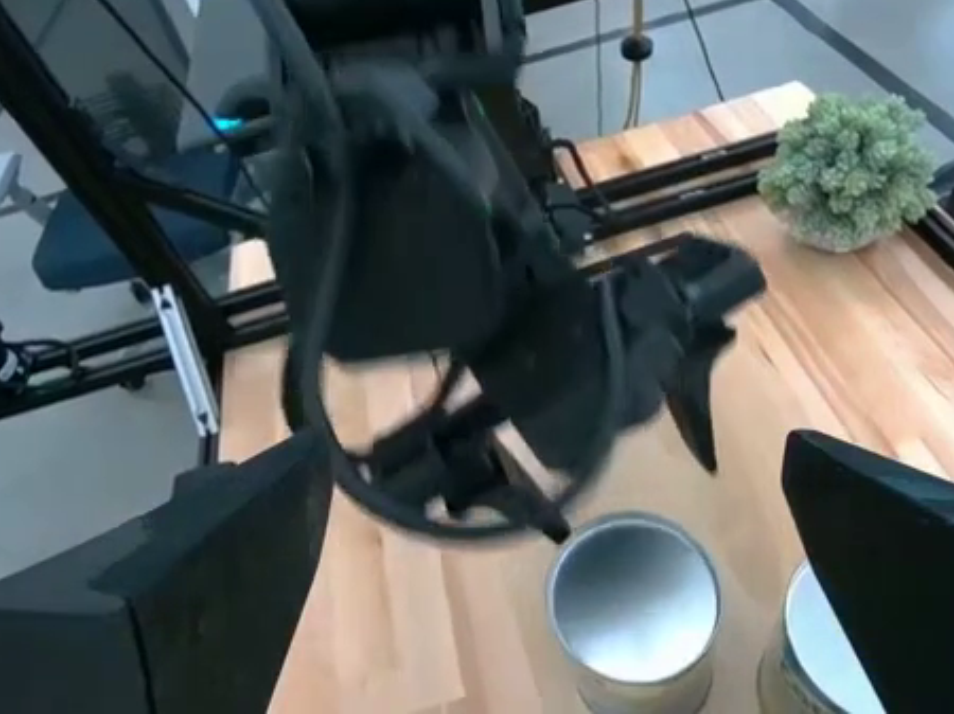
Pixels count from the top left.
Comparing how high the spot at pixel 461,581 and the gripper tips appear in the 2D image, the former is lower.
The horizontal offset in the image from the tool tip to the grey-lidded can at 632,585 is 2 inches right.
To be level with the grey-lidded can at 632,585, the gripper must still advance 6 inches.
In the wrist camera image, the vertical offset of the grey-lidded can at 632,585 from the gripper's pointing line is 6 inches down.
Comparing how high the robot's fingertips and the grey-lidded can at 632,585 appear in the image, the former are higher.
